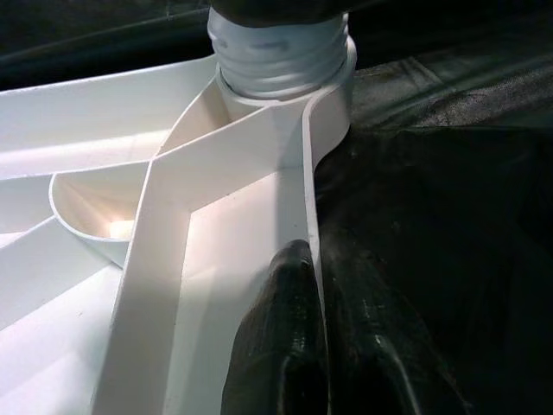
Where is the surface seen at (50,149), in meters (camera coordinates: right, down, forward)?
(-0.133, -0.034, 0.204)

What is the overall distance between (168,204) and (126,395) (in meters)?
0.069

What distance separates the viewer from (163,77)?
17.0cm

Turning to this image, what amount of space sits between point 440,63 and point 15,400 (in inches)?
8.15

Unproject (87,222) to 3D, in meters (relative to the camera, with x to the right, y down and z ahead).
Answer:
(-0.078, 0.006, 0.144)

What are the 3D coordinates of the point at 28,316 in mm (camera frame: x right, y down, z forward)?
(-101, 44, 142)

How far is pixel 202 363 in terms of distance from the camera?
0.109m

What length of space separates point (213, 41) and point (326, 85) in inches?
1.66

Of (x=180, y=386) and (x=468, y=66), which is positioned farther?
(x=468, y=66)

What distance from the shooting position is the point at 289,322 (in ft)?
0.206

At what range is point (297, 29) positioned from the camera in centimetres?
11.0

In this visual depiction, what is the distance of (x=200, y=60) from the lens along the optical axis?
16.3cm

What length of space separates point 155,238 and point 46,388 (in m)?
0.064

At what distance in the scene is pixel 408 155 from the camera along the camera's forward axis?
5.82 inches

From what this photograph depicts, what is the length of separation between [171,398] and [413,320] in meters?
0.079

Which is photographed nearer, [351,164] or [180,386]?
[180,386]

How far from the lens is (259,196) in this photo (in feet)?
0.474

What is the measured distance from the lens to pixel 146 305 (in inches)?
4.31

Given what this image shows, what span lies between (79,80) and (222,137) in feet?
0.319

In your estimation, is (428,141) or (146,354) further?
(428,141)

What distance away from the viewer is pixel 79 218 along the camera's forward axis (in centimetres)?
14.1
